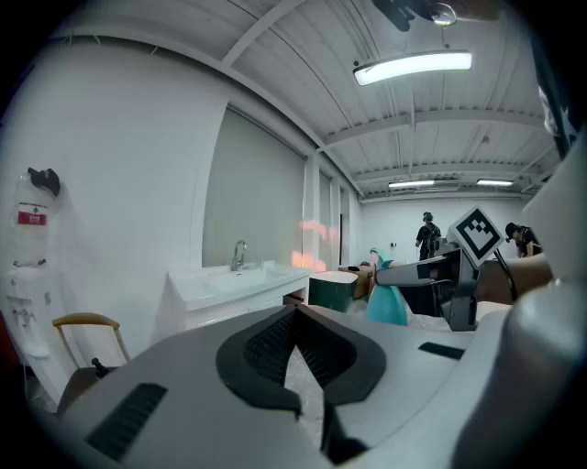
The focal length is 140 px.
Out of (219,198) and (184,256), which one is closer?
(184,256)

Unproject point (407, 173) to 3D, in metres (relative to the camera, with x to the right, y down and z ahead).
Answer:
(2.995, -1.591, 2.871)

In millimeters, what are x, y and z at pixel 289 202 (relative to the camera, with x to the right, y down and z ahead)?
(-68, -466, 2047)

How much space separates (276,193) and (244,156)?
631 mm

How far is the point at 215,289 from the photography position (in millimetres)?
647

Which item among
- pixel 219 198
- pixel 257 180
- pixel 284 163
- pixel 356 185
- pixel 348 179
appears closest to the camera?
pixel 219 198

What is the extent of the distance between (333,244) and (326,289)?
1792 millimetres

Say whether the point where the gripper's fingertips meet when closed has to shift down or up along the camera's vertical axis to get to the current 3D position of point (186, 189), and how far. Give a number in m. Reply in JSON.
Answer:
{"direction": "up", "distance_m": 0.383}

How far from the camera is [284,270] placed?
1.274m

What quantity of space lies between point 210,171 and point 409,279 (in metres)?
1.490

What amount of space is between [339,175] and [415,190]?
3.084 meters

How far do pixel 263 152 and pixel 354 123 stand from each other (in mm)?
1682

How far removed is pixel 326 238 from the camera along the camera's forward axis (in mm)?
3065

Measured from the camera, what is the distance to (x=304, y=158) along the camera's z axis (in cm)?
243.2

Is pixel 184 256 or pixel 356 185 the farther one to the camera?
pixel 356 185

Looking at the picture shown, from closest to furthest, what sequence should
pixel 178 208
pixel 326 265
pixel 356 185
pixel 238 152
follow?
pixel 178 208 < pixel 238 152 < pixel 326 265 < pixel 356 185

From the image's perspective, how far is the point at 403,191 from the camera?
4.189 metres

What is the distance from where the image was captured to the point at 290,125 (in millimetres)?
1816

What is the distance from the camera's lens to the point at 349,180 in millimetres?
3836

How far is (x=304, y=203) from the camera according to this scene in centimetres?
236.3

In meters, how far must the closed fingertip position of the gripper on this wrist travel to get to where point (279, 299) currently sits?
0.906

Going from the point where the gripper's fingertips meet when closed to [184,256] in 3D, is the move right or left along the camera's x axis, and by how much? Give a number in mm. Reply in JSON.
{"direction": "left", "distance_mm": 781}

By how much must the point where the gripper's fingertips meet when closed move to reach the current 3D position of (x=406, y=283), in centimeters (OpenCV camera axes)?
(14.1, 1.3, 3.8)

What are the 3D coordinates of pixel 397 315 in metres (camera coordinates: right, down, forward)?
(0.139, 0.110, 0.144)

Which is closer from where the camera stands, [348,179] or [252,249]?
[252,249]

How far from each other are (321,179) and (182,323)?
3216mm

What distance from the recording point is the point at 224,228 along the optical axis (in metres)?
1.232
